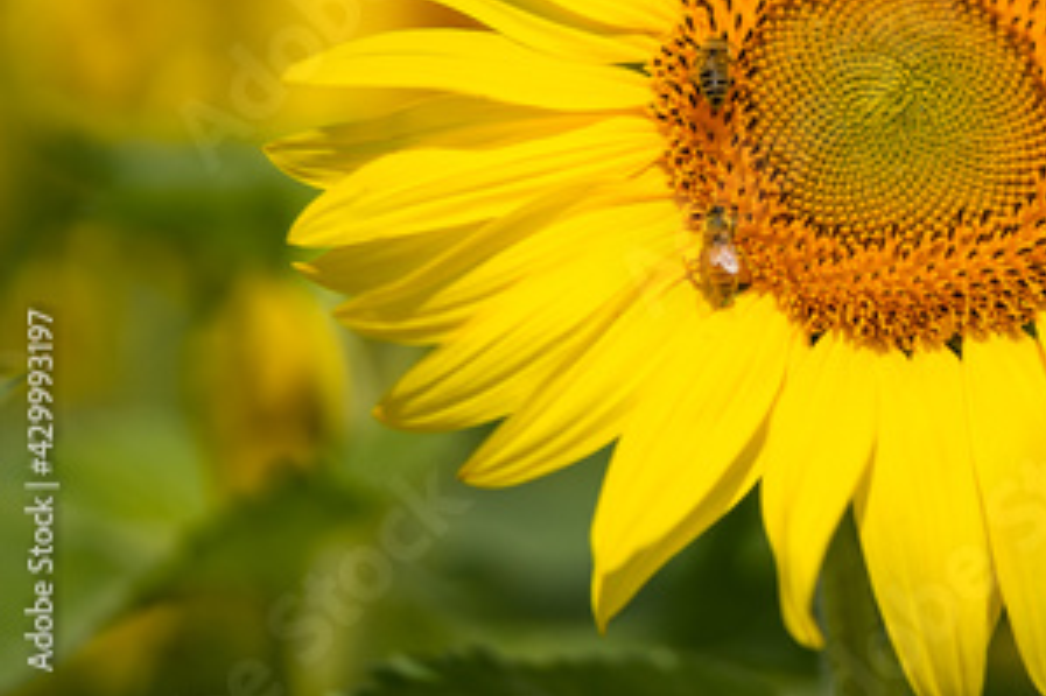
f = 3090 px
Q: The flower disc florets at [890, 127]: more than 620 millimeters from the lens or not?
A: no
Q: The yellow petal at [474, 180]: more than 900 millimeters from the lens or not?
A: no
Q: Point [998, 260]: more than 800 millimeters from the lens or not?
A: no
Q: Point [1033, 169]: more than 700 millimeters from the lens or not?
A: no
